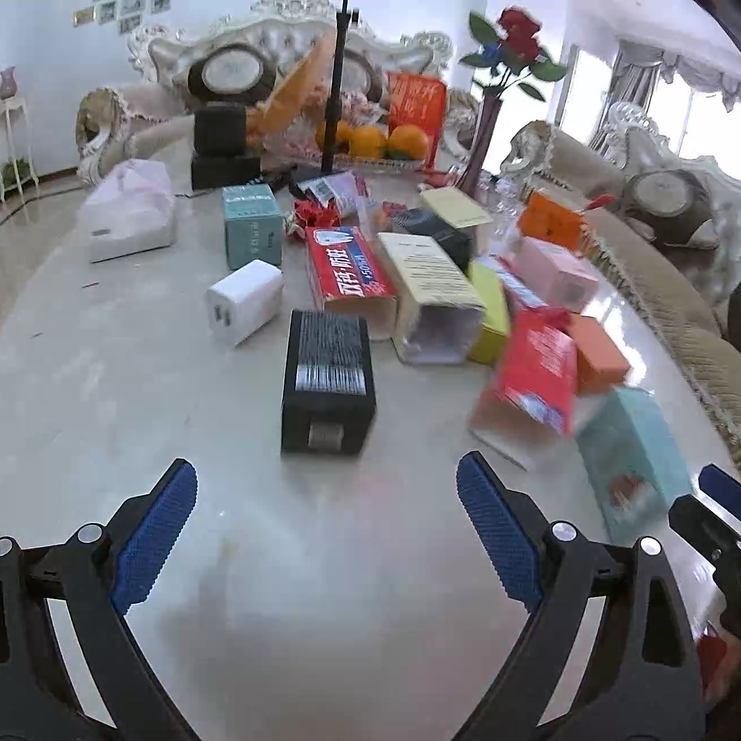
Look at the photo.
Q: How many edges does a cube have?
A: Twelve edges
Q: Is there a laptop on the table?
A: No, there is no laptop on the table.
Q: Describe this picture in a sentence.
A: A gripper with blue pads reaches over a pale, shiny table scattered with small boxes, with oranges, a red rose and ornate sofas behind.
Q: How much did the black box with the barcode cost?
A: The photo doesn't show what the black box cost.
Q: For a 2 cm opening, is the black box at (x=329, y=379) narrow enough? Answer yes or no.
A: No.
Q: Which of the black box at (x=329, y=379) and the red box at (x=349, y=268) is at the front, depth-wise?
A: The black box is closer.
